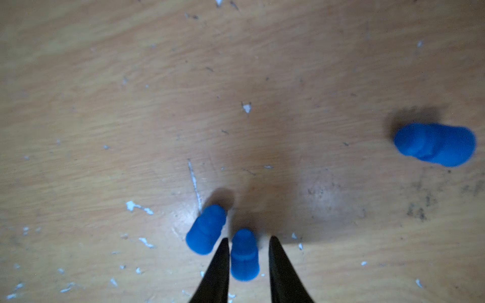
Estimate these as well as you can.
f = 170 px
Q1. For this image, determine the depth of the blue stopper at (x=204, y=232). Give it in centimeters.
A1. 7.8 cm.

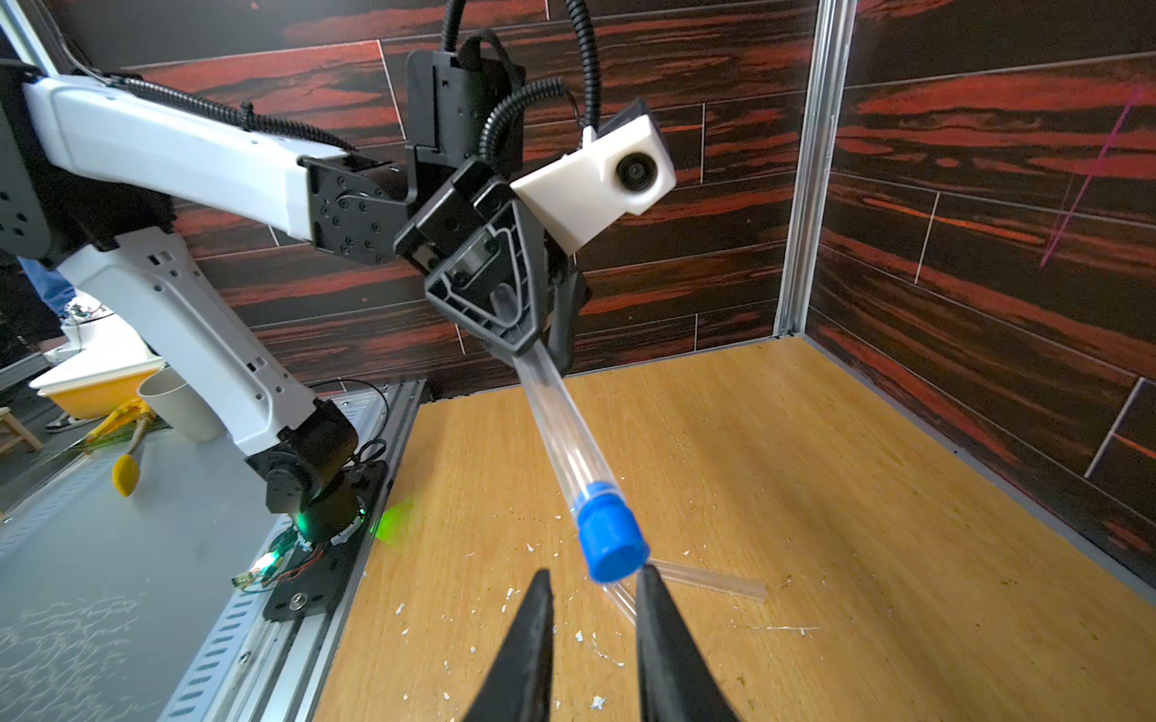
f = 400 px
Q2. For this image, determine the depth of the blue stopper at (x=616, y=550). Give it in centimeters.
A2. 9.8 cm.

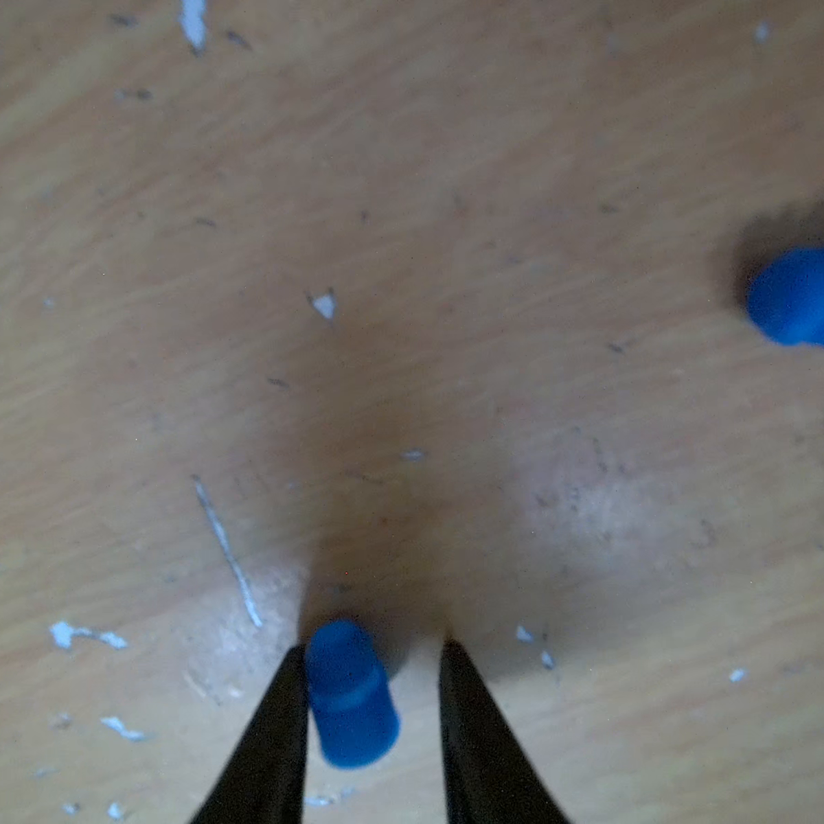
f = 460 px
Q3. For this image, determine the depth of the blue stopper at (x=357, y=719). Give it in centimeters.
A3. 7.8 cm.

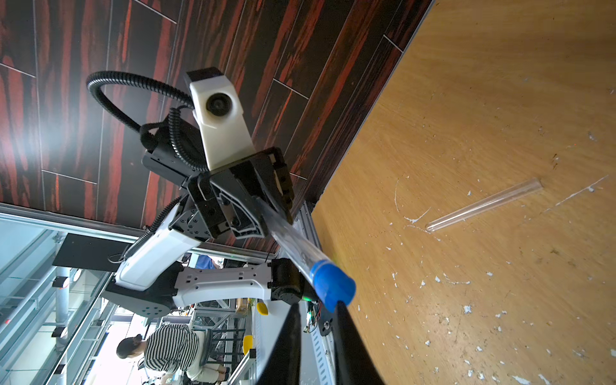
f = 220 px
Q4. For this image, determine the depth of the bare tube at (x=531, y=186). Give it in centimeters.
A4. 26.3 cm.

